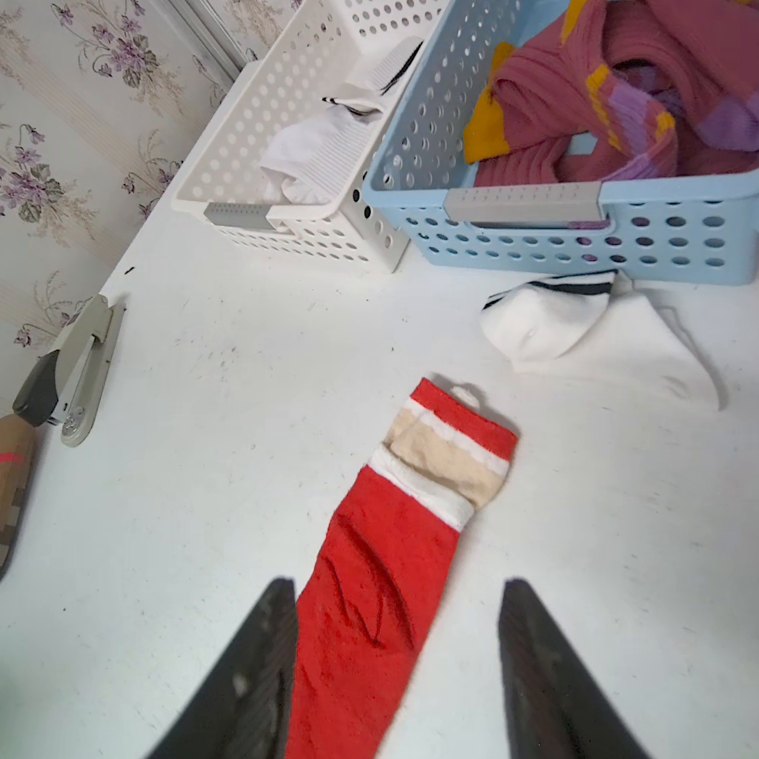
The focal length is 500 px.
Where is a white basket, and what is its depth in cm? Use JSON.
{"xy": [351, 21], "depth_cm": 54.6}
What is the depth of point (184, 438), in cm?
40.8
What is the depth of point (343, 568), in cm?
27.7
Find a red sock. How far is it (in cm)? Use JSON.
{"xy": [436, 471], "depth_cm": 28.2}
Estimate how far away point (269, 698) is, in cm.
7.7
